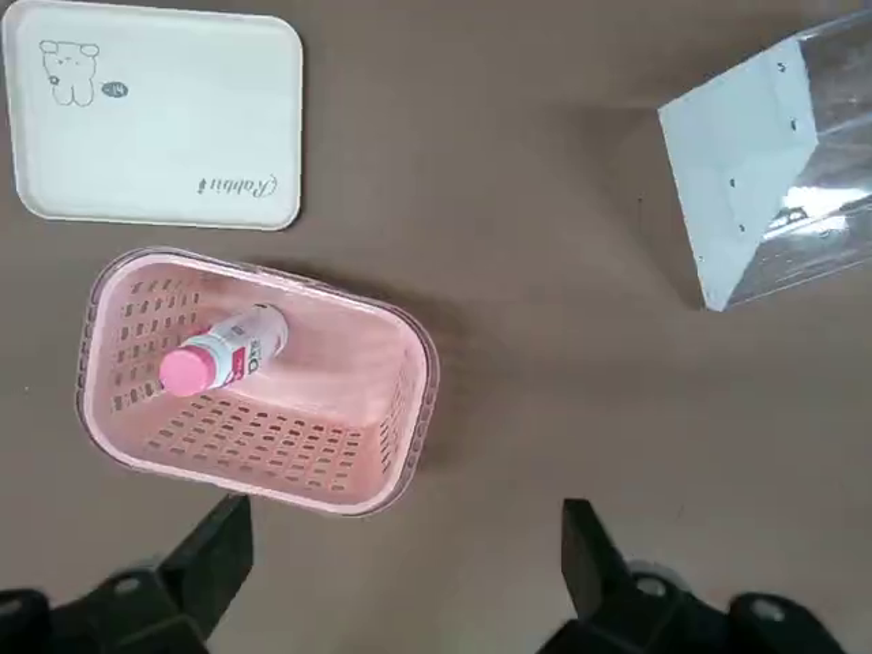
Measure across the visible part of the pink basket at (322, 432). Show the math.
Physical span ≈ 29.8 cm
Opposite edges: (83, 342), (428, 420)
Span in pixels = sqrt((428 - 83)^2 + (420 - 342)^2) = 354 px
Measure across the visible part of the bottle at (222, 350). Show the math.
Physical span ≈ 4.9 cm
Opposite edges: (211, 327), (237, 379)
Span in pixels = sqrt((237 - 211)^2 + (379 - 327)^2) = 58 px
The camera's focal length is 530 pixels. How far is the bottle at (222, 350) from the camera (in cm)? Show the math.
Depth = focal length * physical span / span in pixels = 530 * 4.9 / 58 = 44.8 cm
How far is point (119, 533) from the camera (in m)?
0.655
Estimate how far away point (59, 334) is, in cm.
61.0
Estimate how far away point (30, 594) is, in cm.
9.3
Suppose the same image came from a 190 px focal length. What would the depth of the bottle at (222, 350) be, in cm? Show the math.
Depth = focal length * physical span / span in pixels = 190 * 4.9 / 58 = 16.1 cm
